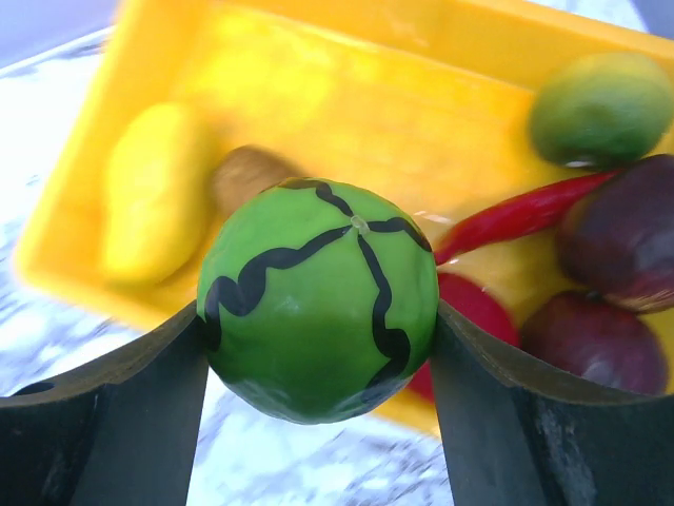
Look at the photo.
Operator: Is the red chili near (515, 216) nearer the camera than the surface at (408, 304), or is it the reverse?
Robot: The surface at (408, 304)
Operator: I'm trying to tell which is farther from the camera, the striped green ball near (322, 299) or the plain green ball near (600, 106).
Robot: The plain green ball
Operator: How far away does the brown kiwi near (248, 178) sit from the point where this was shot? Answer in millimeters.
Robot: 247 millimetres
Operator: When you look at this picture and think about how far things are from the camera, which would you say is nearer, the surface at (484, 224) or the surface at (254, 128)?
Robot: The surface at (484, 224)
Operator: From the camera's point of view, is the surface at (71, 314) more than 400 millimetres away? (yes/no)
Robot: No
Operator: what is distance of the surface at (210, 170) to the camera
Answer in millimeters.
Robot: 260 millimetres
